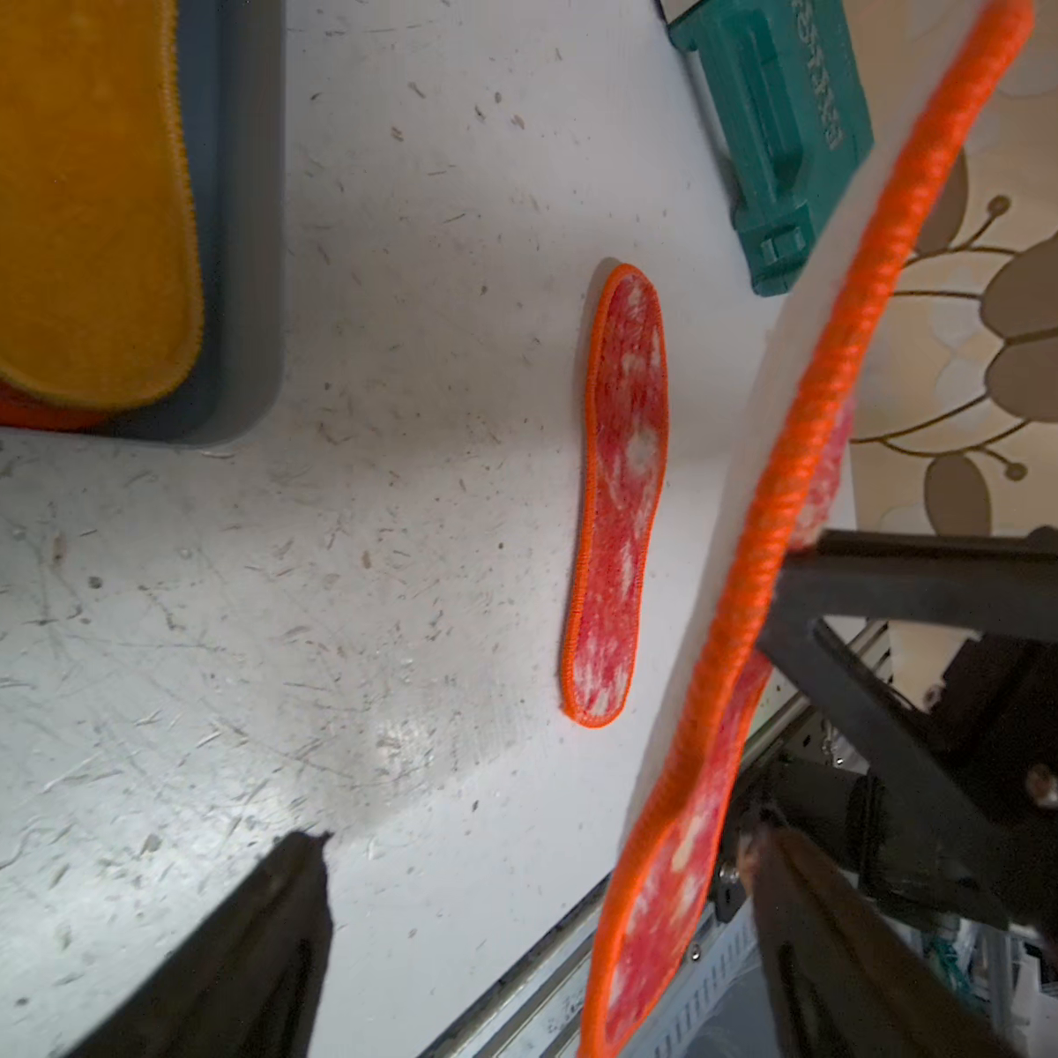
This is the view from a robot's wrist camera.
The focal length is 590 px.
**Question:** When you look at this photo, can you tell me which of the two, the mottled red-white fabric insole near (628, 416) or the yellow insole near (51, 211), is positioned farther away from the camera that took it? Answer in a sentence.
**Answer:** The mottled red-white fabric insole, it's more distant.

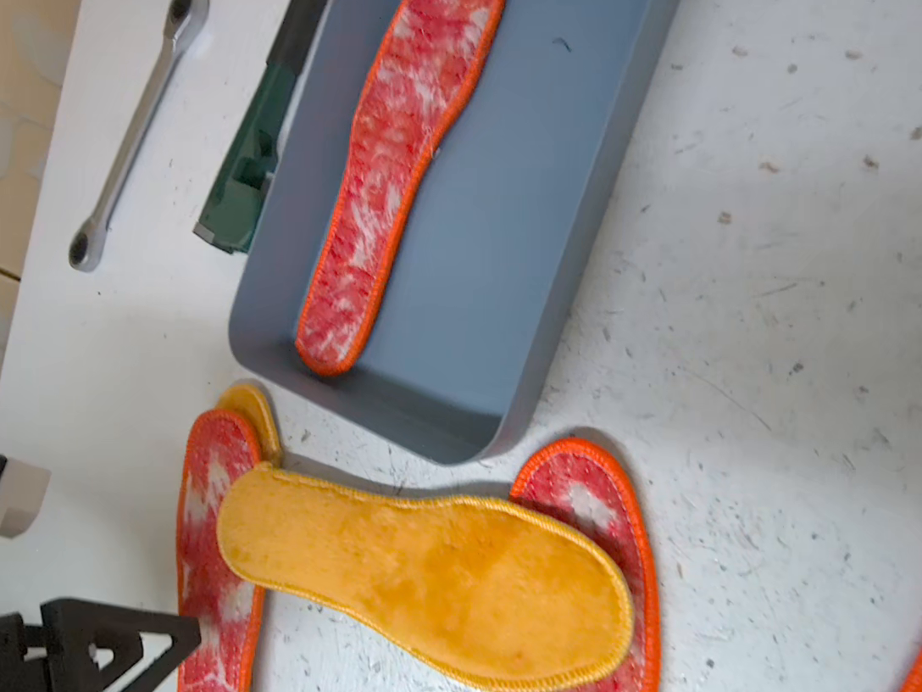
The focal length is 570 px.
**Question:** When you look at this photo, can you tell me which of the two, the yellow-side-up insole near (465, 575) or the silver ratchet wrench, is positioned farther away from the camera that took it? Answer in a sentence.
**Answer:** The silver ratchet wrench, it's more distant.

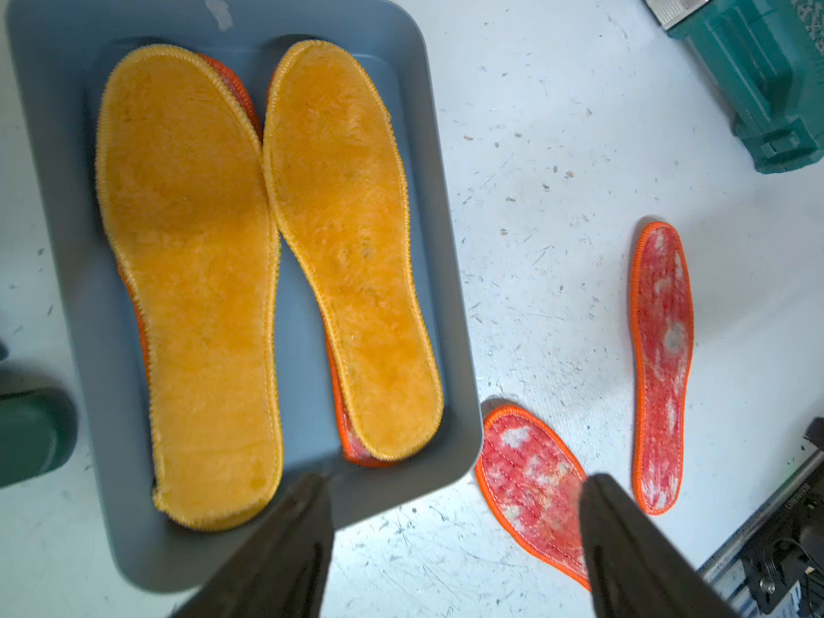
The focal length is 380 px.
**Question:** When you look at this photo, can you tell me which of the two, the yellow-face insole near (180, 183) or the red insole near (660, 296), is positioned farther away from the camera that took it? Answer in a sentence.
**Answer:** The red insole, it's more distant.

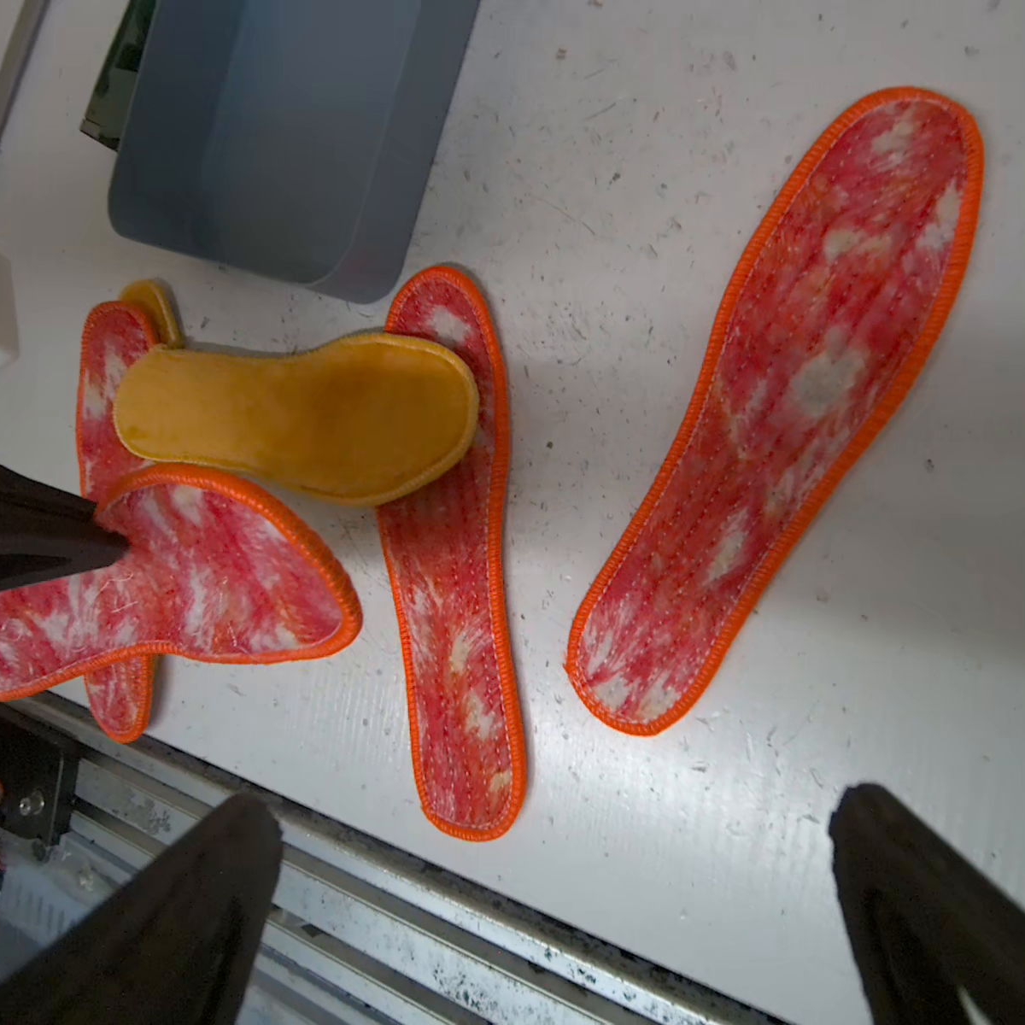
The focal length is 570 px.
**Question:** When you look at this photo, can you tell me which of the two, the red insole near (840, 293) or the yellow-side-up insole near (351, 421), is positioned farther away from the camera that took it? Answer in a sentence.
**Answer:** The yellow-side-up insole, it's more distant.

